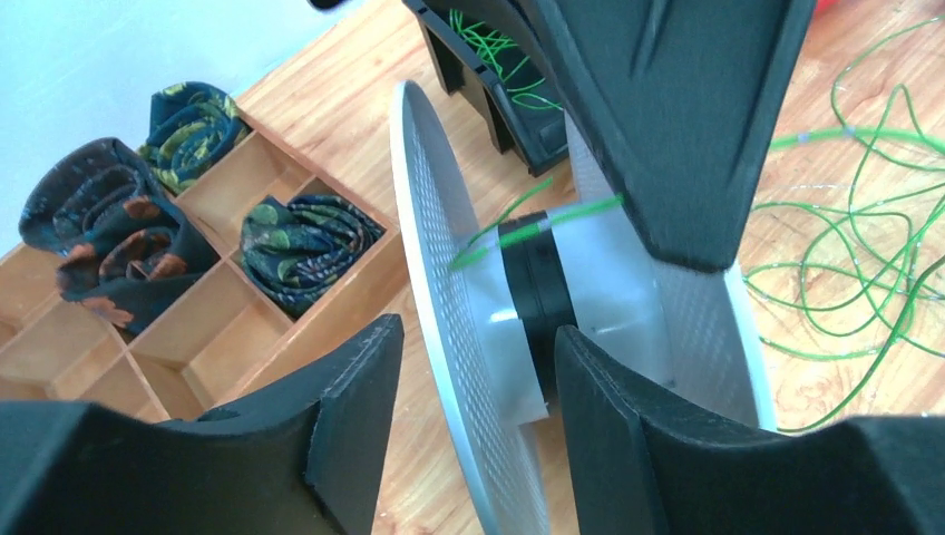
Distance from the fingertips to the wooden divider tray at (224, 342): 27.2 cm.
